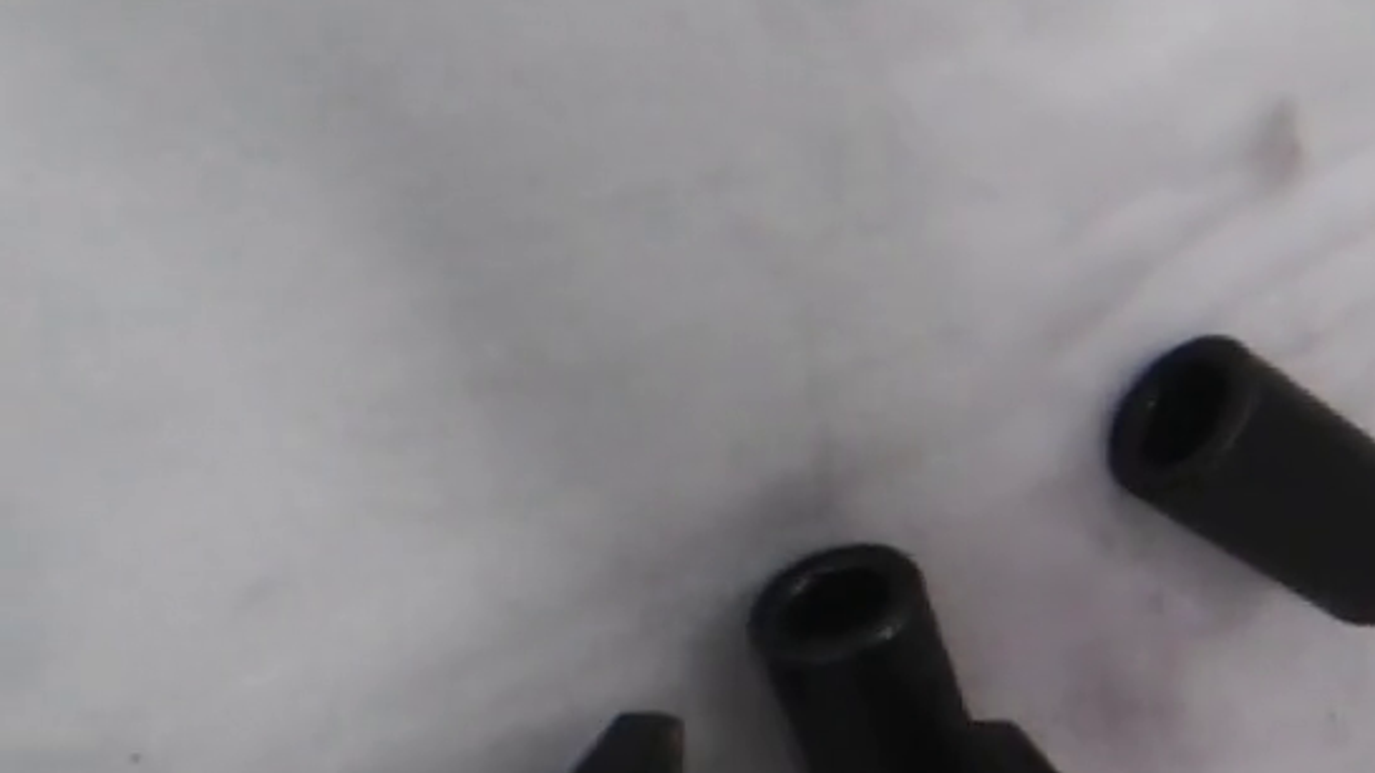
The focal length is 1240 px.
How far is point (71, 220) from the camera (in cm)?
9.8
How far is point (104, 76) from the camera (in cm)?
9.5
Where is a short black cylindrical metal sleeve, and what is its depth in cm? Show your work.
Location: (1222, 441)
Edges: (1237, 555), (1337, 413)
Size in pixels = sqrt((1337 - 1237)**2 + (555 - 413)**2) = 174 px
Physical size ~ 1.7 cm
Distance from the camera = focal length * physical size / size in pixels = 1240 * 1.7 / 174 = 12.1 cm
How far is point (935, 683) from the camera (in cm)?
11.6
